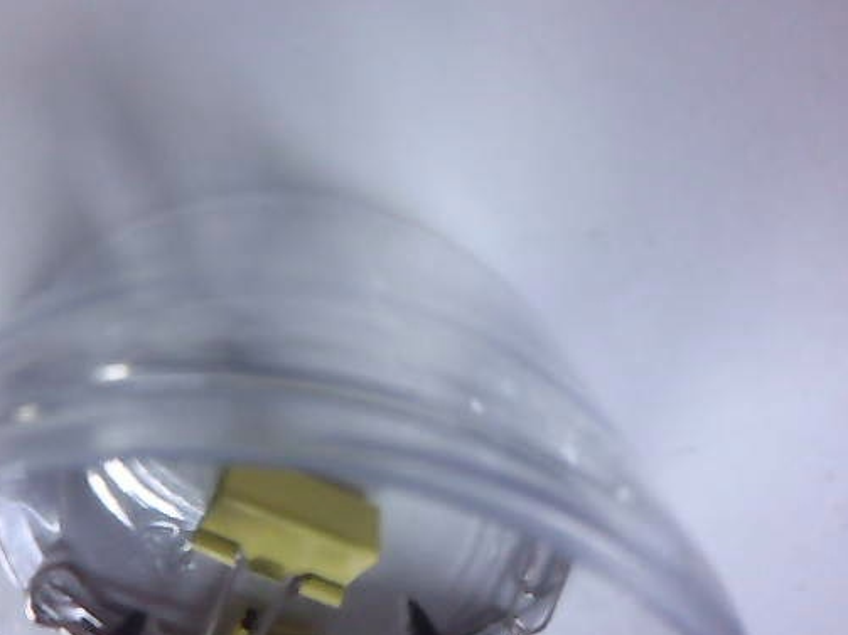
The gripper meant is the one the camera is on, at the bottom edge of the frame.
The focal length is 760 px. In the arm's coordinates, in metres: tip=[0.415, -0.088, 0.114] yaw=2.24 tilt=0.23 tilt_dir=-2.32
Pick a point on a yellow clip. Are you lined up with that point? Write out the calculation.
Yellow clip: at (292, 533)
Going straight down, the gripper lands at: (294, 548)
Error right in the image: about -0.001 m
Error up in the image: about 0.002 m
Image right, in the arm's axes = (cos(yaw), sin(yaw)) = (cos(2.24), sin(2.24)) = (-0.620, 0.784)
Image up, in the arm's axes = (-sin(yaw), cos(yaw)) = (-0.784, -0.620)
Move = error right * image right + error up * image up = -0.001 * (-0.620, 0.784) + 0.002 * (-0.784, -0.620) = (-0.001, -0.002) m
Target = tip + move = (0.415, -0.088) + (-0.001, -0.002) = (0.414, -0.090) m
Length of the move = sqrt((-0.001)^2 + (-0.002)^2) = 0.002 m
Lined up (within 0.02 m)? 0.002 < 0.02, so yes
